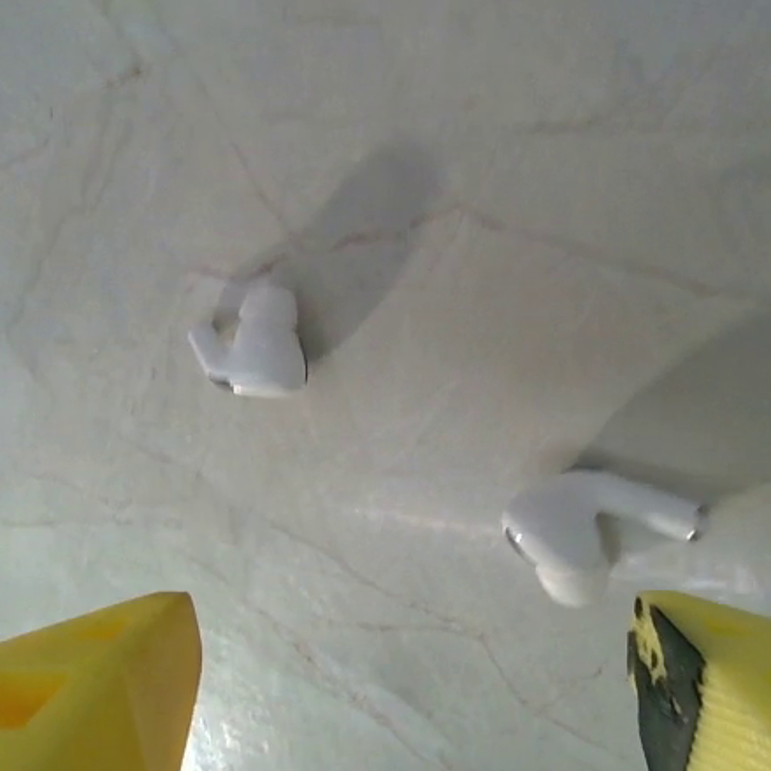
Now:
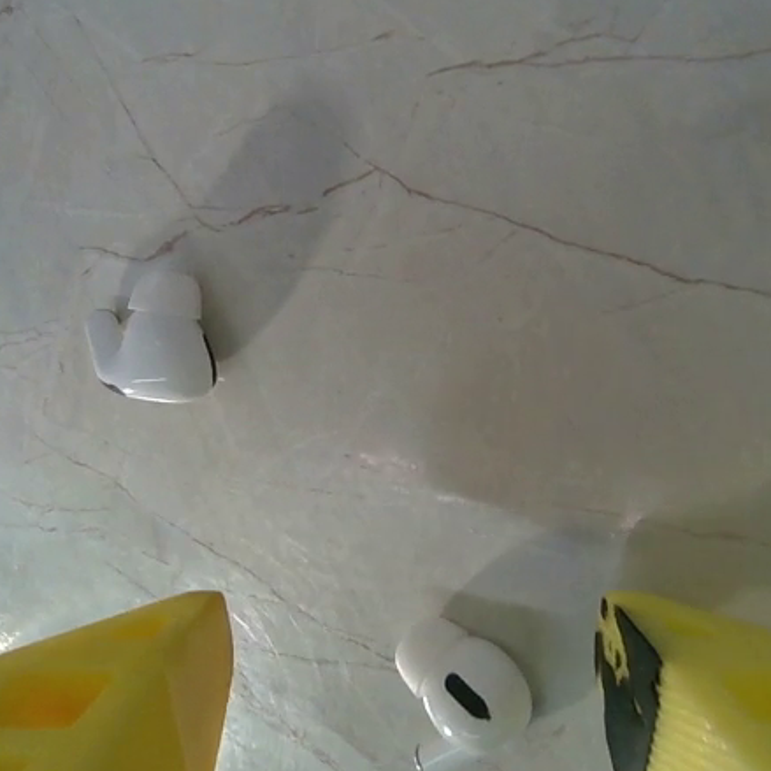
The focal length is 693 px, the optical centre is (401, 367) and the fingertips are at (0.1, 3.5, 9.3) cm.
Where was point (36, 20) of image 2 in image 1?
[162, 82]
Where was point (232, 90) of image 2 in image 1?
[335, 142]
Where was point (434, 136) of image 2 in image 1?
[506, 181]
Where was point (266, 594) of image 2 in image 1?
[335, 569]
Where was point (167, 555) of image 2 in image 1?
[243, 540]
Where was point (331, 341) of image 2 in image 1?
[411, 344]
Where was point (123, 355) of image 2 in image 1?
[234, 353]
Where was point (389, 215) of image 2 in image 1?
[466, 242]
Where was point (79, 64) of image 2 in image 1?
[199, 118]
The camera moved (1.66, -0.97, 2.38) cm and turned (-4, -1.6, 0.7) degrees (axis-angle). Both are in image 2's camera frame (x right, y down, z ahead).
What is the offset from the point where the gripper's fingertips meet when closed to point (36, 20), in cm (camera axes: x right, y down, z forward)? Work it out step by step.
Same point in image 1: (162, 82)
Lens distortion: small
Without the rotation = (162, 82) rotated by (4, 1.6, -0.7) degrees = (172, 30)
Disparity in x = 172 − 36 = 136 px
Pixels from centre = 172 − 401 = -229 px
Depth = (focal length × move right − pixels from centre × move ahead) ÷ disparity = (693 × 1.66 − (-229) × 2.38) ÷ 136 = (1150.38 − (-545.02)) ÷ 136 = 1695.4 ÷ 136 = 12.5 cm
Right of the camera ≈ -6.7 cm
Down from the camera ≈ -6.4 cm
Offset = (right, down, depth) − fingertips = (-6.7, -6.4, 12.5) − (0.1, 3.5, 9.3) = (-6.8, -9.9, 3.2) cm
Would the fingertips close on that exact spot? no
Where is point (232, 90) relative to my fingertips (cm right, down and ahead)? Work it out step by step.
Same point in image 1: (335, 142)
Lens distortion: small
Without the rotation = (335, 142) rotated by (4, 1.6, -0.7) degrees = (350, 89)
Disparity in x = 350 − 232 = 118 px
Pixels from centre = 350 − 401 = -51 px
Depth = (focal length × move right − pixels from centre × move ahead) ÷ disparity = (693 × 1.66 − (-51) × 2.38) ÷ 118 = (1150.38 − (-121.38)) ÷ 118 = 1271.76 ÷ 118 = 10.8 cm
Right of the camera = (x − centre x) × depth ÷ focal length = (232 − 401) × 10.8 ÷ 693 = -2.6 cm
Down from the camera = (y − centre y) × depth ÷ focal length = (90 − 367) × 10.8 ÷ 693 = -4.3 cm
Offset = (right, down, depth) − fingertips = (-2.6, -4.3, 10.8) − (0.1, 3.5, 9.3) = (-2.7, -7.8, 1.5) cm
Would the fingertips close on that exact spot? no
